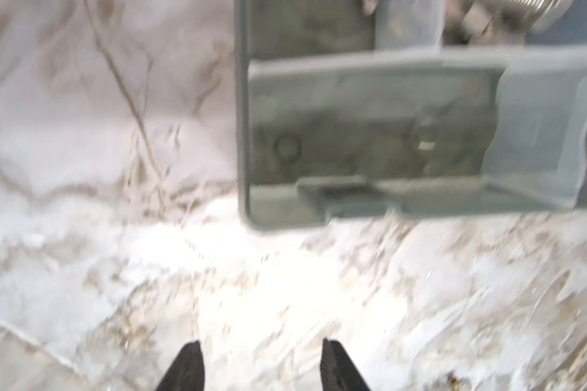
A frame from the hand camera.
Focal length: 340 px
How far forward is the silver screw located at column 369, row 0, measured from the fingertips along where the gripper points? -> Approx. 124 millimetres
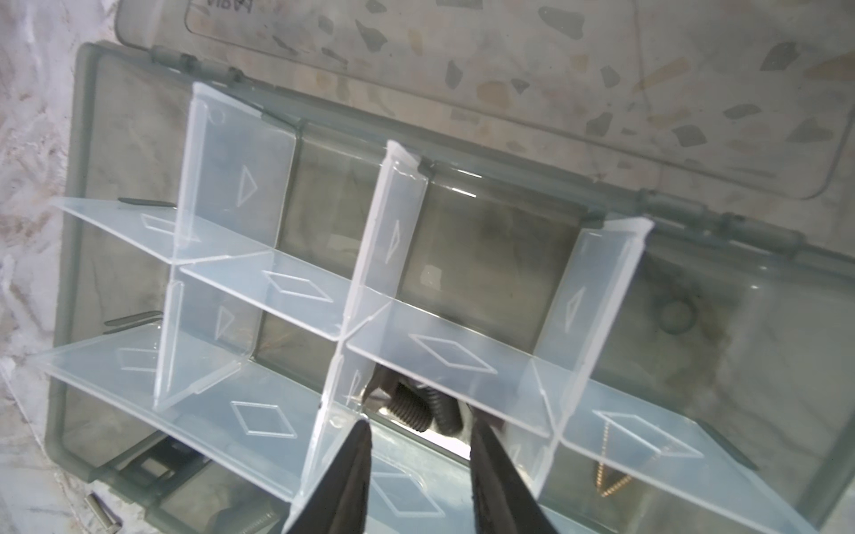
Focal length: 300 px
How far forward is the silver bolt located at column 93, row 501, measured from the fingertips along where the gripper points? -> Approx. 71 millimetres
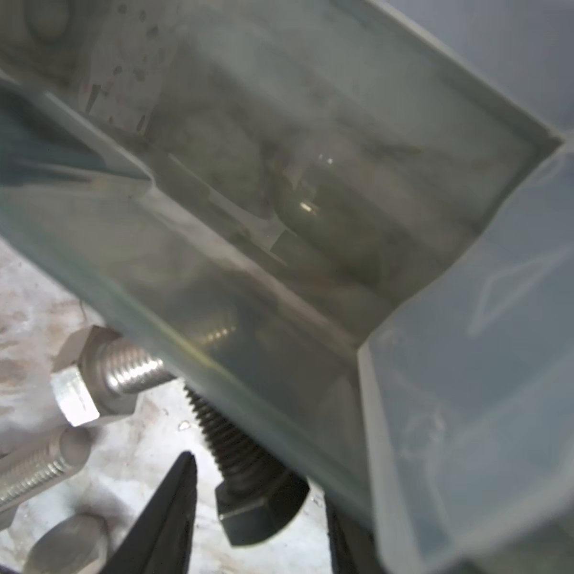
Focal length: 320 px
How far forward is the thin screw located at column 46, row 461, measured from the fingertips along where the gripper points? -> Approx. 8 millimetres
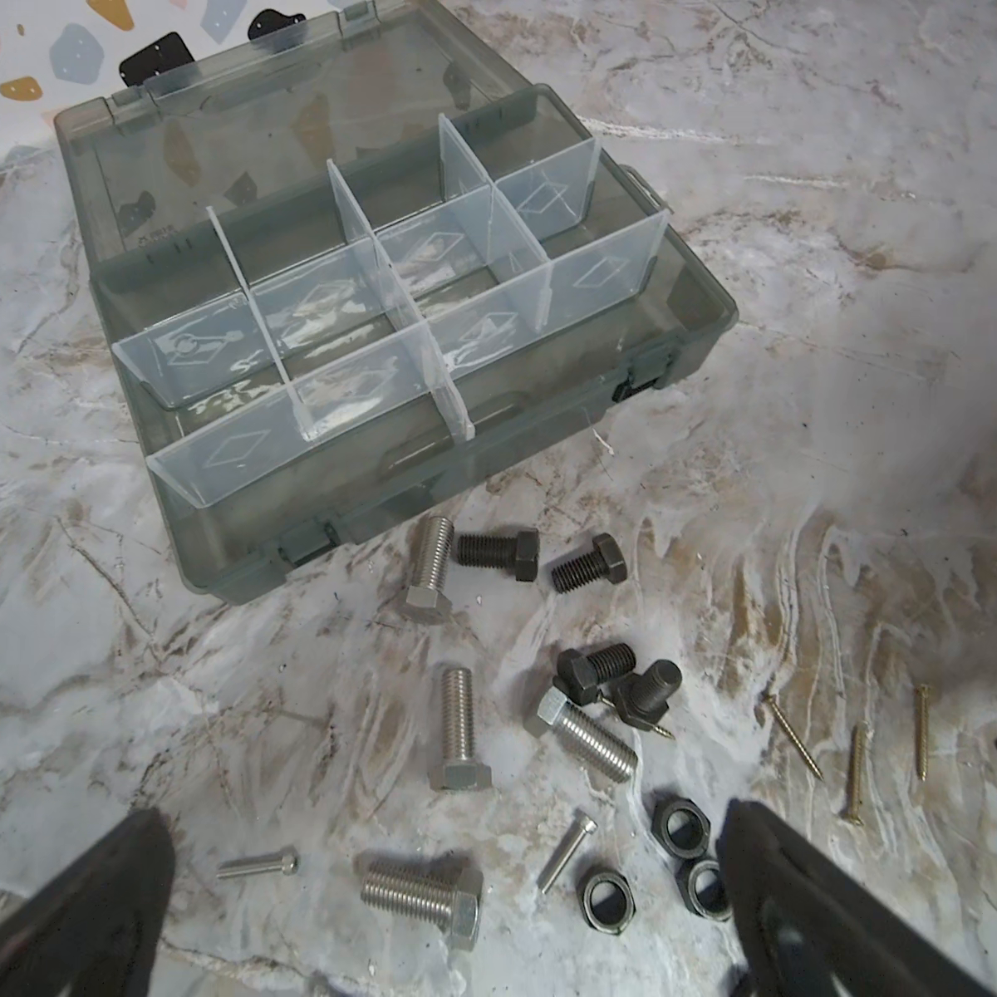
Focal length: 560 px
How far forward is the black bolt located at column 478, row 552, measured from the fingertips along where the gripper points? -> Approx. 187 millimetres
